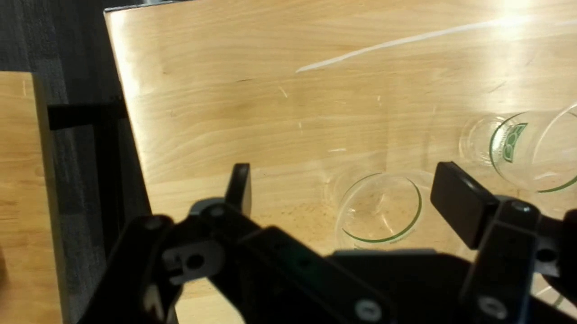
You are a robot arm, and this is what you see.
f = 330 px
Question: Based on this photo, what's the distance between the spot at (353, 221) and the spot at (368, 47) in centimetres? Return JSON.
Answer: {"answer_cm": 17.2}

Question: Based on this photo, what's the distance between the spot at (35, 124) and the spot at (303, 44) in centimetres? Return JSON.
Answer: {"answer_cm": 39.0}

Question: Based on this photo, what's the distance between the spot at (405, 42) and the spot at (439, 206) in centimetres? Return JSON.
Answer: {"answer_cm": 20.6}

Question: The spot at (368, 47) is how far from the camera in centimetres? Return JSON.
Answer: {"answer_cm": 30.7}

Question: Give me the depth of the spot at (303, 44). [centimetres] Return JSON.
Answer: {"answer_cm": 30.4}

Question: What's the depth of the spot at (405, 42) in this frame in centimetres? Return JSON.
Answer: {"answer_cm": 30.9}

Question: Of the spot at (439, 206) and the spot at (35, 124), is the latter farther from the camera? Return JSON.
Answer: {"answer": true}

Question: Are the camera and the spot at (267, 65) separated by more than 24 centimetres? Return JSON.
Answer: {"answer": true}

